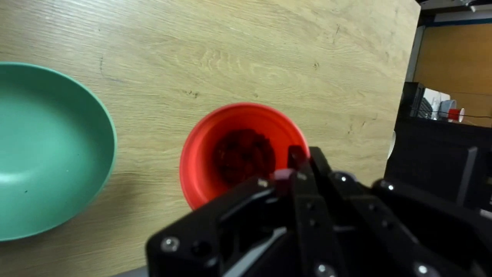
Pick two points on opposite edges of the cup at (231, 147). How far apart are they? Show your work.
Real size ≈ 7.5 cm
Edges: (179, 170), (293, 122)
Size in the image = sqrt((293 - 179)^2 + (170 - 122)^2) = 124 px
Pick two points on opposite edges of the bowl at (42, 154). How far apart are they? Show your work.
Real size ≈ 13.6 cm
Edges: (58, 72), (58, 225)
Size in the image = 225 - 72 = 153 px
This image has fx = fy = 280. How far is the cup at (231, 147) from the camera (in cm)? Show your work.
Distance = focal length * real size / size in the image = 280 * 7.5 / 124 = 16.9 cm
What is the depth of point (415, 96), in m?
1.326
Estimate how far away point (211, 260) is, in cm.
8.8
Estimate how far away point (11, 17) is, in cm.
26.7
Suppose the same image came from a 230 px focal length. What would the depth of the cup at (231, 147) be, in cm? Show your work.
Distance = focal length * real size / size in the image = 230 * 7.5 / 124 = 13.9 cm
